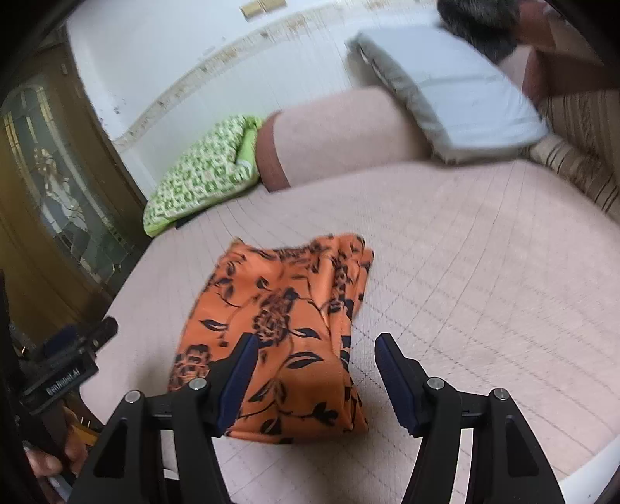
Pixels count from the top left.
<question>Can you measure pixel <424, 423> to pixel <174, 126>, in cm? Number only.</question>
<answer>129.3</answer>
<question>Report the depth value at pixel <174, 126>. [cm] Number only.</question>
<answer>84.6</answer>
<question>So how far away from us is pixel <424, 423> in this picture, in cm? Number only.</question>
<answer>6.2</answer>
<question>From the camera's point of view, is pixel <342, 447> or pixel <472, 233> farther away?</question>
<answer>pixel <472, 233></answer>
